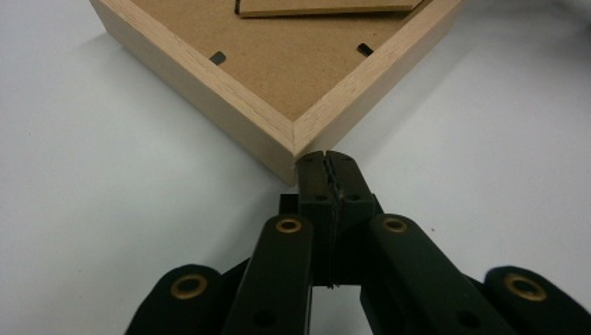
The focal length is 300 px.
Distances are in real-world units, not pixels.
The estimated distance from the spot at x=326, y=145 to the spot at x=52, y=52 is 149 mm.
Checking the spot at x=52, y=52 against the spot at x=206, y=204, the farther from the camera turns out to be the spot at x=52, y=52.
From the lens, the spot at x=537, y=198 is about 124 mm away.
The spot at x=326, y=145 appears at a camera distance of 107 mm.
